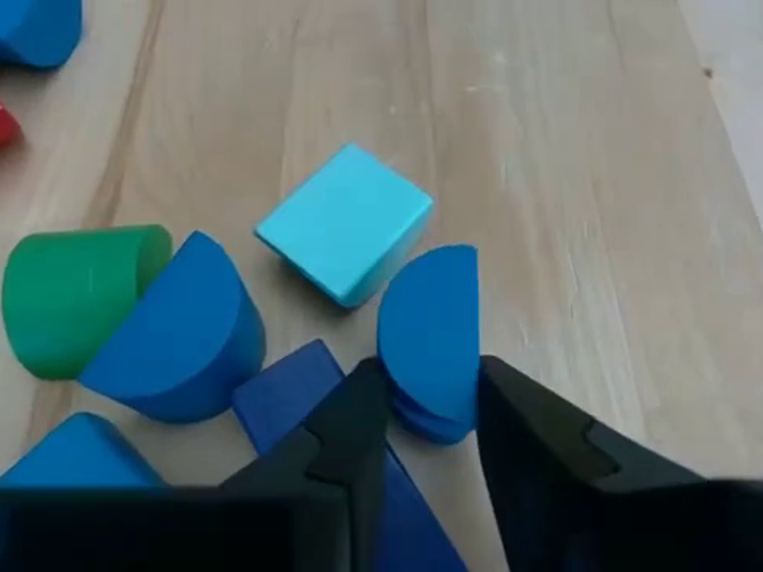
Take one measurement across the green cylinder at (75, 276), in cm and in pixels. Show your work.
True size ~ 3.6 cm
Edges: (14, 350), (114, 229)
Size in the image = sqrt((114 - 14)**2 + (350 - 229)**2) = 157 px
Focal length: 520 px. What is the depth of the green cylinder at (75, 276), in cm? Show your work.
Distance from the camera = focal length * true size / size in the image = 520 * 3.6 / 157 = 11.9 cm
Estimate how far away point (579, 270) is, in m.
0.144
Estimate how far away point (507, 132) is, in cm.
16.3
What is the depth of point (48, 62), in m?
0.163
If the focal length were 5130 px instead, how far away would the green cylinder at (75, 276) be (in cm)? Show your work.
Distance from the camera = focal length * true size / size in the image = 5130 * 3.6 / 157 = 117.6 cm
